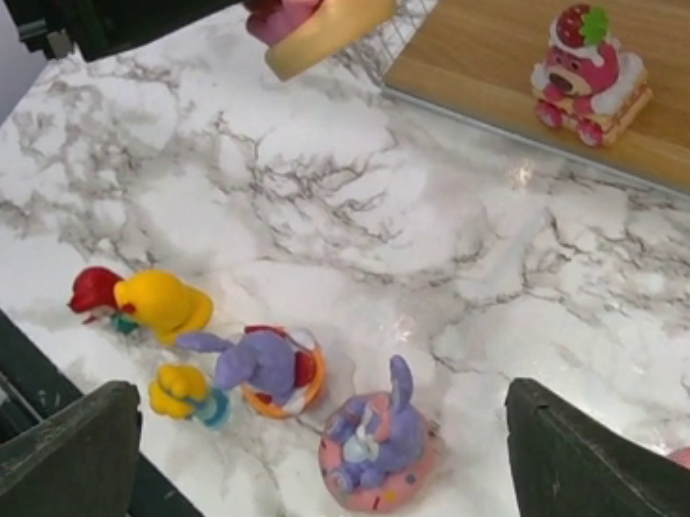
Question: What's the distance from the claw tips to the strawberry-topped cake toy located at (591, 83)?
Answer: Approximately 10.9 in

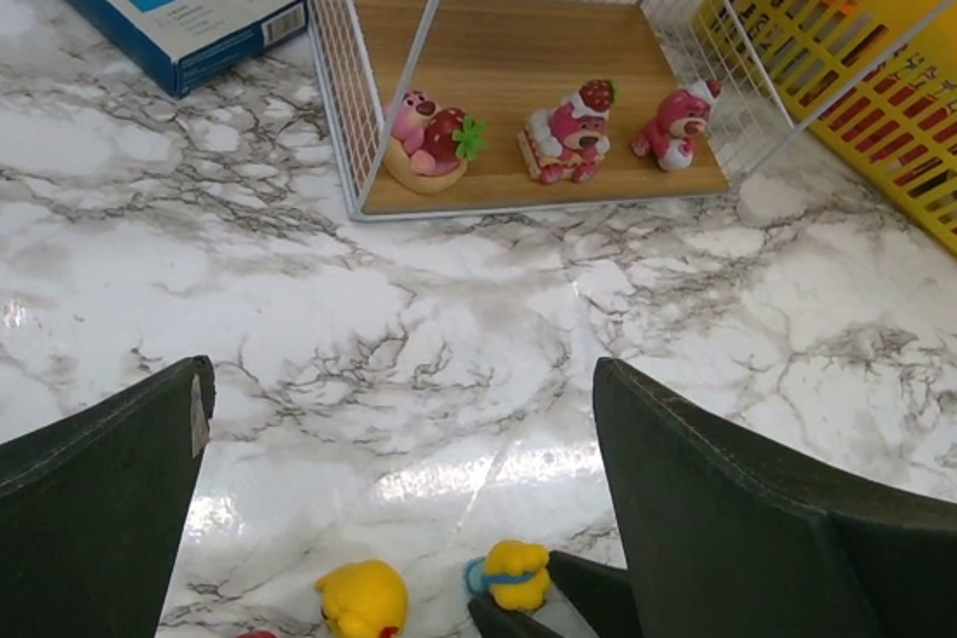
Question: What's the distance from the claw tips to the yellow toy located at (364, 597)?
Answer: Approximately 6.8 in

